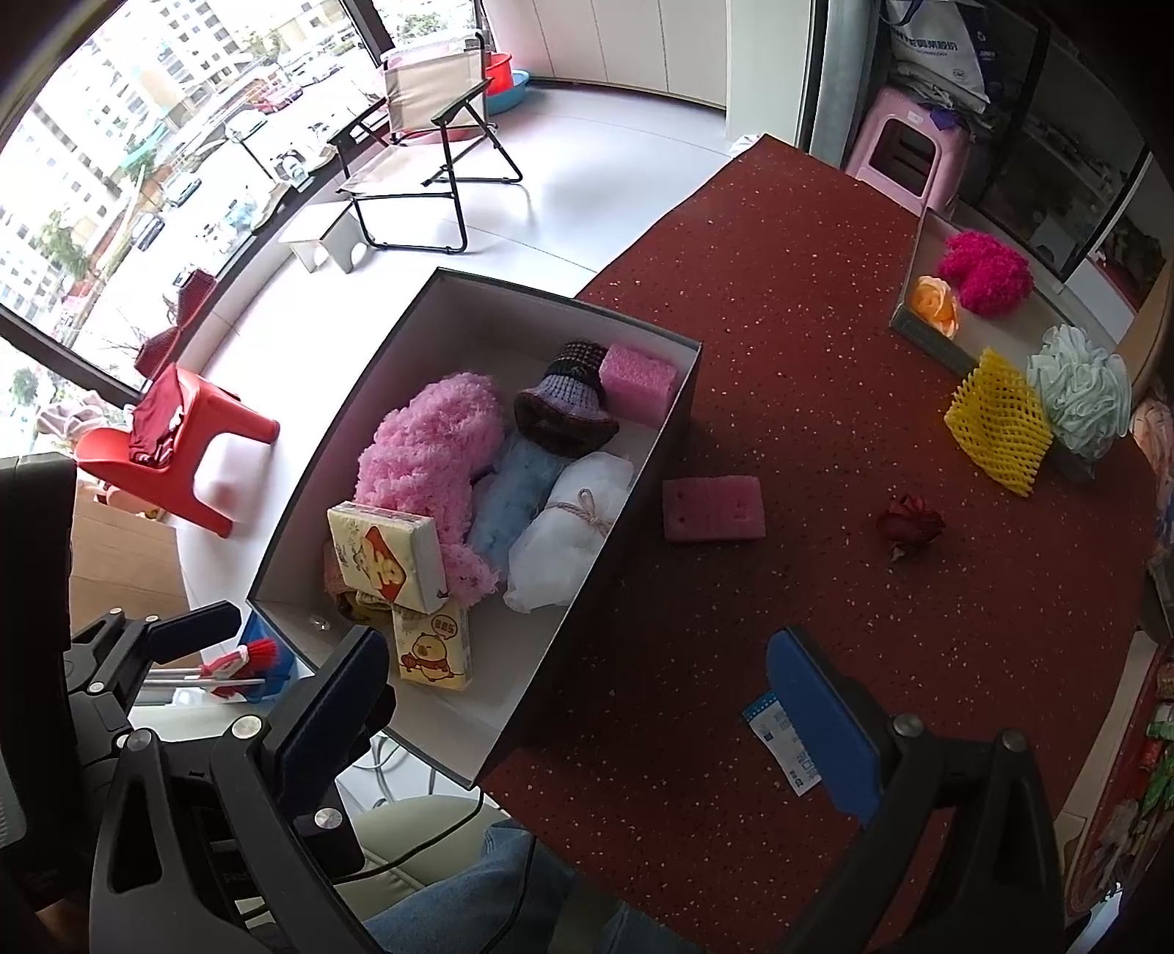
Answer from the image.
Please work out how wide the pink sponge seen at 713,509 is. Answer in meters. Around 0.043 m across.
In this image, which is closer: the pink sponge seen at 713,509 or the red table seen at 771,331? The closer one is the pink sponge.
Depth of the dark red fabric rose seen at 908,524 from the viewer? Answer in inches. Around 9.5 in.
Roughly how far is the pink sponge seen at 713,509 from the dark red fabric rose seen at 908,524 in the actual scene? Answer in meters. 0.139 m
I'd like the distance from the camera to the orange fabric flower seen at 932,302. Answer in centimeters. Looks like 27.2 cm.
